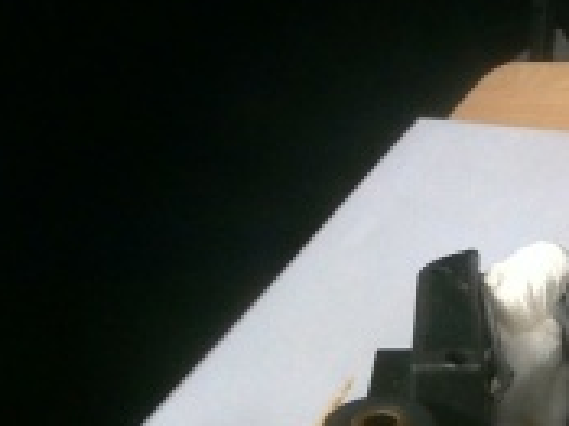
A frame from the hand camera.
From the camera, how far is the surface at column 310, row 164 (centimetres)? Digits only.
77.4
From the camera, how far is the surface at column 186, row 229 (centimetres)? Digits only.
70.0
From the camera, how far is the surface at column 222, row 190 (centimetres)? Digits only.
72.0
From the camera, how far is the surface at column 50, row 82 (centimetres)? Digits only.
64.4
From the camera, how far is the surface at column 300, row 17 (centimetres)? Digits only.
77.7
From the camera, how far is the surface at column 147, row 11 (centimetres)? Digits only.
68.7
